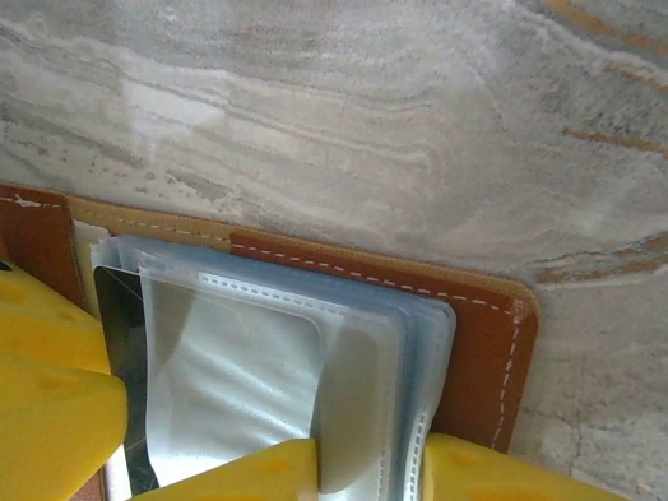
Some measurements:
The camera is separated from pixel (397,330) by 7.7 centimetres.
Measured from the camera, the brown cover near (493,347) is 8.2 centimetres away.
Relative to the camera, pixel (358,250) sits at a depth of 8.9 centimetres.
The actual distance between the brown cover near (493,347) and pixel (230,36) is close to 6.9 centimetres.
In camera coordinates, pixel (240,420) has a depth of 9.7 centimetres.
